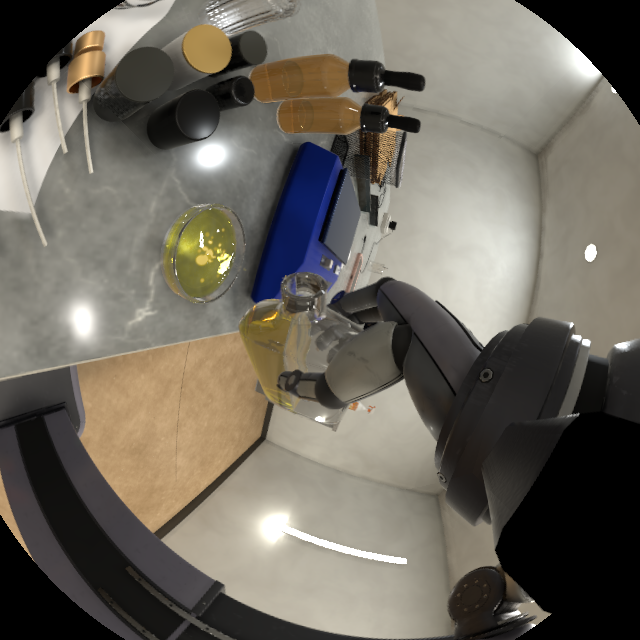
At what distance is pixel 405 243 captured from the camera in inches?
78.56

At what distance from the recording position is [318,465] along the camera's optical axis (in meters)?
2.364

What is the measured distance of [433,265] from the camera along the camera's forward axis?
193.7cm

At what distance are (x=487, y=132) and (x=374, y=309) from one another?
3383 mm

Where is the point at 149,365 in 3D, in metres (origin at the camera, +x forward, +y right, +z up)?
(0.836, -0.802, -0.214)

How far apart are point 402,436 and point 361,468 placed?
0.666 m

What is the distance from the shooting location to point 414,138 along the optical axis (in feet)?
6.003

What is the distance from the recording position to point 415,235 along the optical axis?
1961 millimetres

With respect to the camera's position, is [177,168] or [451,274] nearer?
[177,168]

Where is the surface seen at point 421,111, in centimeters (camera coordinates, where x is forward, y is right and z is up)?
(174.1, 126.2, 259.2)

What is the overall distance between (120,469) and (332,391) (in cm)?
139.8

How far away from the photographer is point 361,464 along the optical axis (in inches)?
89.19

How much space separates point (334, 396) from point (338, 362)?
0.052ft

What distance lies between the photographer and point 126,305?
0.281ft

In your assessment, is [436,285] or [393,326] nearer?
[393,326]

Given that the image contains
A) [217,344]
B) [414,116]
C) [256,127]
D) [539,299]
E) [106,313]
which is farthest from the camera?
[414,116]

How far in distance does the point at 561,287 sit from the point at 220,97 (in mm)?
2480

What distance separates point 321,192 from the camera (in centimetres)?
17.6

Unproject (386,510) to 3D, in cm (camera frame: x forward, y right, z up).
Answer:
(177.5, 72.8, -208.6)

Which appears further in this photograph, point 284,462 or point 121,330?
point 284,462

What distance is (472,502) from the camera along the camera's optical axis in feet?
0.097

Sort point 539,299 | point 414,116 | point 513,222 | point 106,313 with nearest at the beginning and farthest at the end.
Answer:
point 106,313
point 539,299
point 513,222
point 414,116

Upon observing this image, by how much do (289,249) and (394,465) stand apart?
279.1cm
